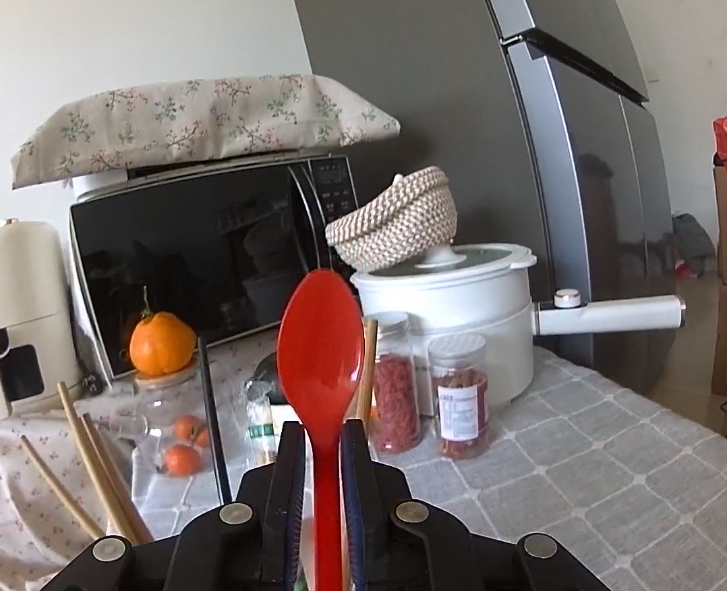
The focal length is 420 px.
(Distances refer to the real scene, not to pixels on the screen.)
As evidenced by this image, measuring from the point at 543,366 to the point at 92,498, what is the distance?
26.36 inches

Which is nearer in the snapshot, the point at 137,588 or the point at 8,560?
the point at 137,588

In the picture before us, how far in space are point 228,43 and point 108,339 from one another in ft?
2.552

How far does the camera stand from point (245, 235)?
58.4 cm

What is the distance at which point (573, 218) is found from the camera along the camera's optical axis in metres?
0.572

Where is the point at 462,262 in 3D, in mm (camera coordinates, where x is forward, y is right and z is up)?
(505, 123, 42)

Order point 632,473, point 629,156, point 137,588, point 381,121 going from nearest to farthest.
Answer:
point 137,588 < point 632,473 < point 381,121 < point 629,156

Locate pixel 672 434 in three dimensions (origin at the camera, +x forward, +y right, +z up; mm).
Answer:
(325, 325, -133)

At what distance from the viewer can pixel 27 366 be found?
43.3 centimetres

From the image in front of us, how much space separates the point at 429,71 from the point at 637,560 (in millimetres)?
781

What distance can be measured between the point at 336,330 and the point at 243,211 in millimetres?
492

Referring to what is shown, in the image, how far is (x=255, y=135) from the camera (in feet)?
1.839

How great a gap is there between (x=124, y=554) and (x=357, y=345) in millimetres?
94

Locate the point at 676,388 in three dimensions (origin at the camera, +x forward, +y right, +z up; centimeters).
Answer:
(88.9, 87.6, -23.3)

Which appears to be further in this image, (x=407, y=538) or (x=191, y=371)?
(x=191, y=371)

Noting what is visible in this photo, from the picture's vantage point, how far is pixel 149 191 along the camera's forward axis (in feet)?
1.605

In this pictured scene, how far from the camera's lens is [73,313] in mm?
538

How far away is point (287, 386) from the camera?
0.399ft

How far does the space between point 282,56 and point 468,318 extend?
86.6 centimetres

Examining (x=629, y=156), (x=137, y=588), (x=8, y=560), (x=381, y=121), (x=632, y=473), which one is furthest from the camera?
(x=629, y=156)

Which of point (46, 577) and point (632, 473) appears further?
point (46, 577)

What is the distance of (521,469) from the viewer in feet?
1.165

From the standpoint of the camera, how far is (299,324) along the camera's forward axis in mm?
130
